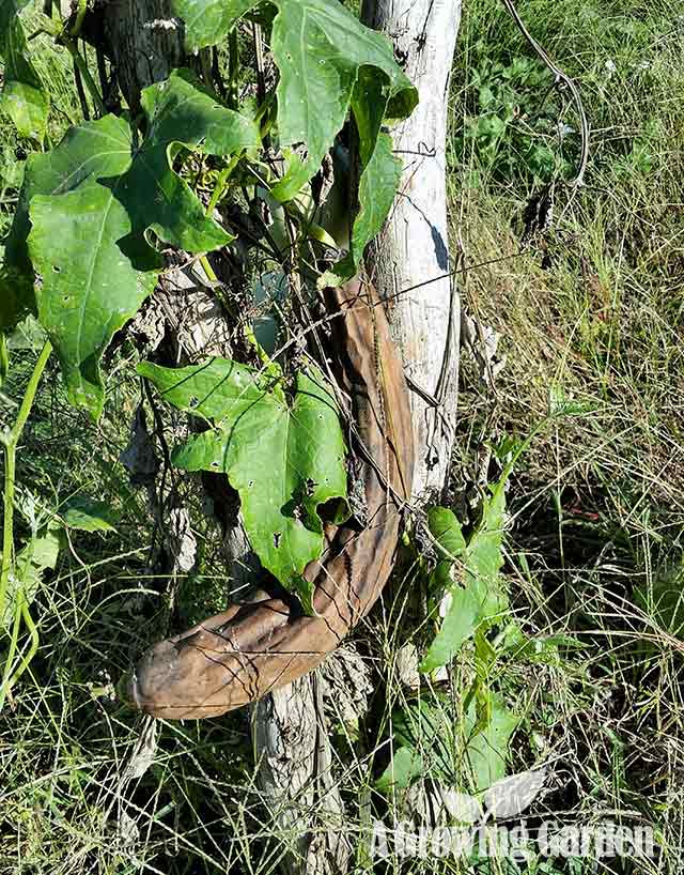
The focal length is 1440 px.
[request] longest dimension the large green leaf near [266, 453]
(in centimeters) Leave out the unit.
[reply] 20.6
